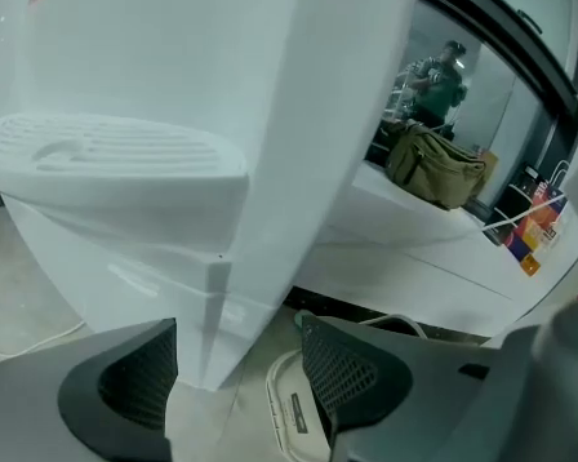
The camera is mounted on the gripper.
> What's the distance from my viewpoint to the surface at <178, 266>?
The depth is 7.4 centimetres.
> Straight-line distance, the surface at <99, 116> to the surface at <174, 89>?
Around 4.8 centimetres, point to point.
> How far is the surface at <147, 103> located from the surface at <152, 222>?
It's about 5.4 centimetres.
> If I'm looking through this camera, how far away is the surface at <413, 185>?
About 44.3 centimetres.
